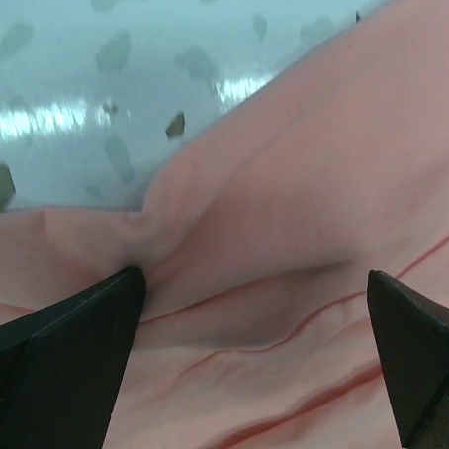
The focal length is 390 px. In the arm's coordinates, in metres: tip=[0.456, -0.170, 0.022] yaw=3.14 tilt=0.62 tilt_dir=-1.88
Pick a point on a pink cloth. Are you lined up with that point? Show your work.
Pink cloth: pixel (368, 152)
Spot straight below the gripper: (254, 278)
Error right in the image ≈ 0.043 m
Error up in the image ≈ 0.047 m
Image right, in the arm's axes = (cos(yaw), sin(yaw)) = (cos(3.14), sin(3.14)) = (-1.000, 0.002)
Image up, in the arm's axes = (-sin(yaw), cos(yaw)) = (-0.002, -1.000)
Move = error right × image right + error up × image up = 0.043 × (-1.000, 0.002) + 0.047 × (-0.002, -1.000) = (-0.043, -0.047) m
Target = tip + move = (0.456, -0.170) + (-0.043, -0.047) = (0.413, -0.217) m
Distance to move = √((-0.043)² + (-0.047)²) = 0.064 m
Lined up (within 0.02 m)? 0.064 ≥ 0.02, so no
